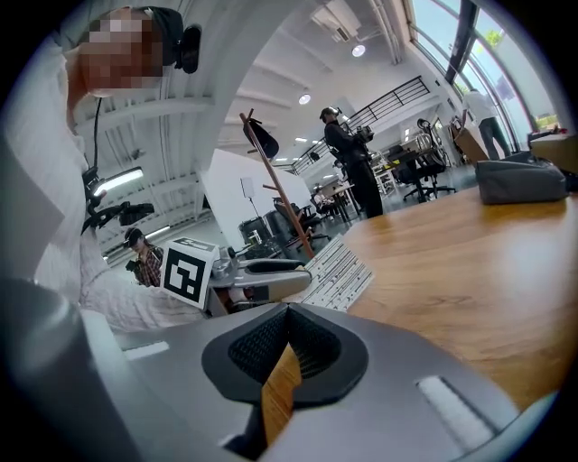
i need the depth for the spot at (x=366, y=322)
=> Roughly 6.3 cm.
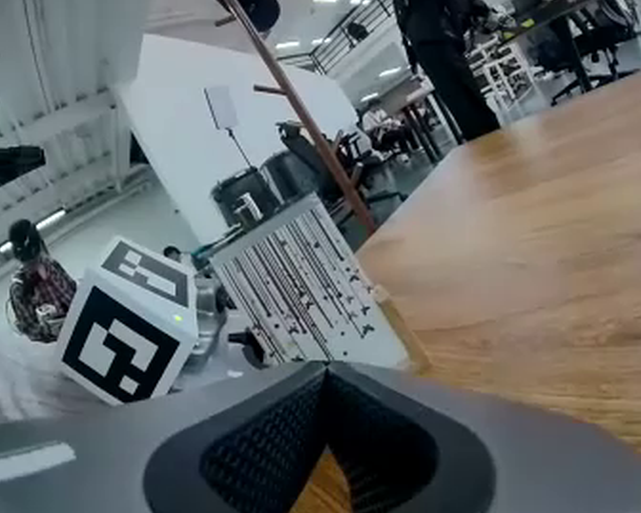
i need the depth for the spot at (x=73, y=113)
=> Roughly 222.1 cm.
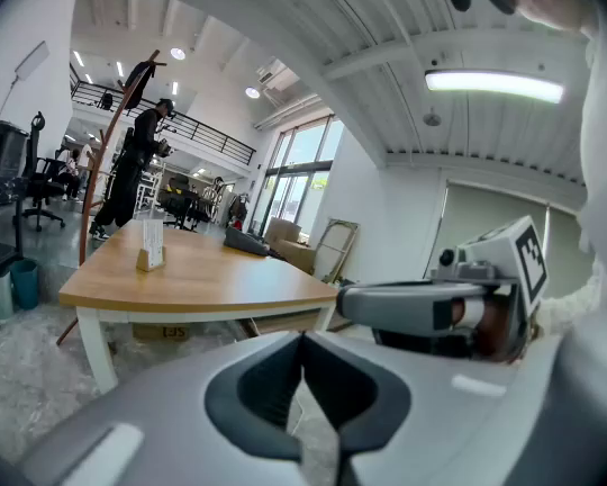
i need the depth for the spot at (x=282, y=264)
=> Roughly 106.7 cm.
